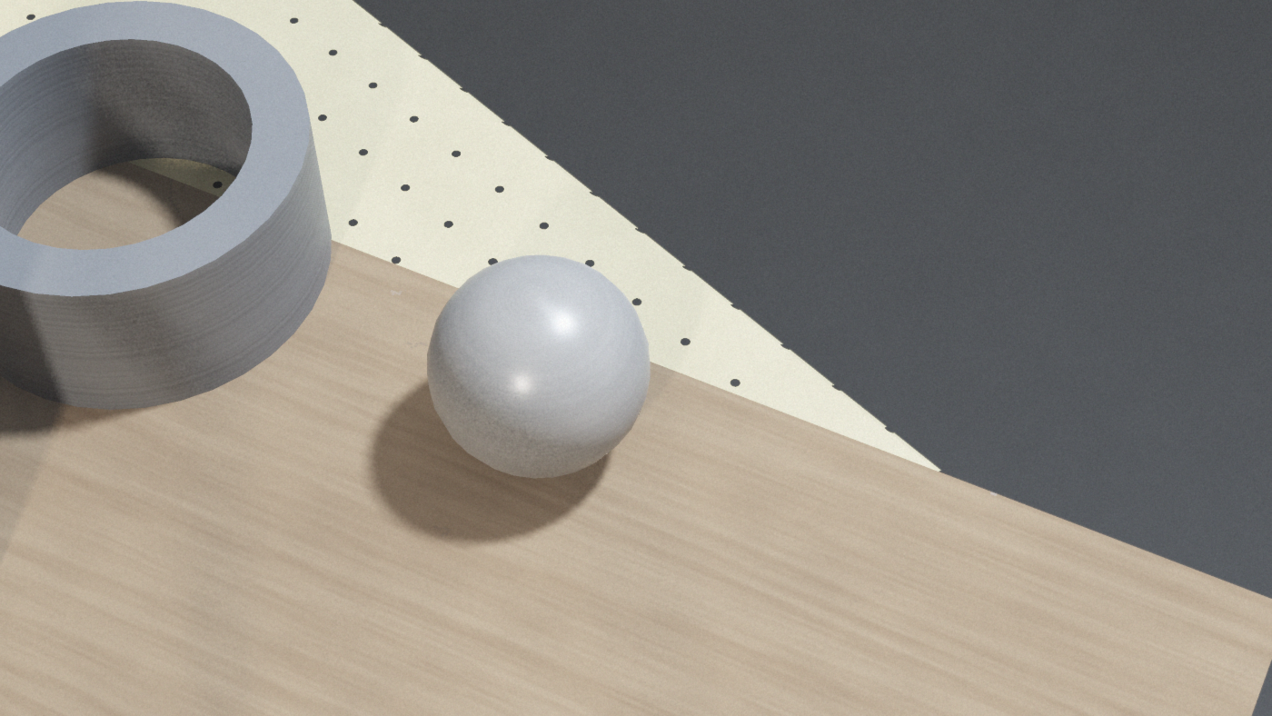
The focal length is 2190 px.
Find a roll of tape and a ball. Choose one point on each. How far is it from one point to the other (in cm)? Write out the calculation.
Roll of tape: at (188, 276), depth ~ 55.2 cm
Ball: at (538, 366), depth ~ 52.8 cm
Offset across the image ~ 9.2 cm
Depth offset = 55.2 - 52.8 = 2.4 cm
Straight-line distance = sqrt(offset across the image**2 + depth offset**2) = sqrt(9.2**2 + 2.4**2) = 9.5 cm
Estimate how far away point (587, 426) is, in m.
0.536
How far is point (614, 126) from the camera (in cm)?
188.0
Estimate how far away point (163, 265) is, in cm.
55.2
